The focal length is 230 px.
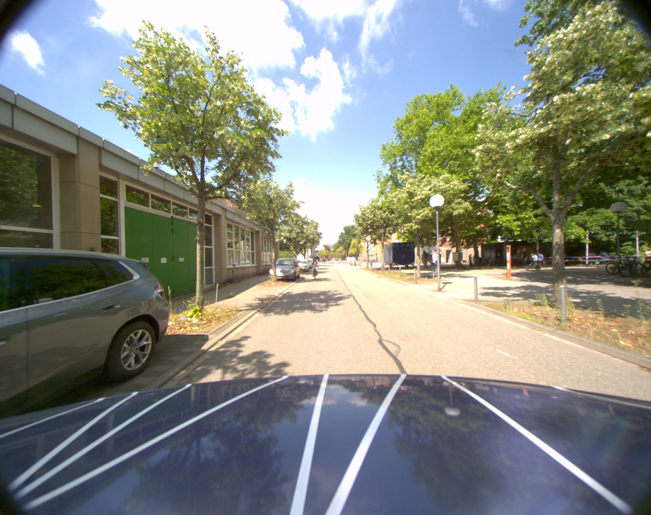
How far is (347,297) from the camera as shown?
9.45 meters

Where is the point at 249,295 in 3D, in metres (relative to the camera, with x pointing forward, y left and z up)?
(10.76, 3.66, -1.67)

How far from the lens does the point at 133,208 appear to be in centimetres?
790

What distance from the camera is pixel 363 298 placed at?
9212mm

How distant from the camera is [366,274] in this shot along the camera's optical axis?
71.3 ft

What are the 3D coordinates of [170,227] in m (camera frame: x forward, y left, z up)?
(9.64, 6.60, 1.38)

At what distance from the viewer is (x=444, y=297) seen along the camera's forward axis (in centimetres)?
880

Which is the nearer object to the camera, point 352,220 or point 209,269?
point 209,269

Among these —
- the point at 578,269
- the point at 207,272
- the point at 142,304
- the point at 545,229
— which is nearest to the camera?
the point at 142,304

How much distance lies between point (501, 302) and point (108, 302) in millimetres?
9546

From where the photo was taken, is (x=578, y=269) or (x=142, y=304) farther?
(x=578, y=269)

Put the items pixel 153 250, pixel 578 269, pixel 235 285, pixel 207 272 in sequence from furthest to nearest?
pixel 578 269 > pixel 235 285 > pixel 207 272 > pixel 153 250

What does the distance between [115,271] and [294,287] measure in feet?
34.3

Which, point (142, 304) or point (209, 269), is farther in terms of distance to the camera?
point (209, 269)

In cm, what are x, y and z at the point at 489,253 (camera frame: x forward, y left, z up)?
(3359, -2386, 100)

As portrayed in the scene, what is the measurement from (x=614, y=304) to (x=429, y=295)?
4.93 m

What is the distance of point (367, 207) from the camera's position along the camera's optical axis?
22615 mm

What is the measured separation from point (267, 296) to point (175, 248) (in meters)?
4.51

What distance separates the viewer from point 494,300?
25.7 ft

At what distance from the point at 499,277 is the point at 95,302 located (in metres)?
16.8

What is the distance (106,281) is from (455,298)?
975cm

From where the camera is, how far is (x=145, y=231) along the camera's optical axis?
8.38m

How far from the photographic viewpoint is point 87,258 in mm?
5844
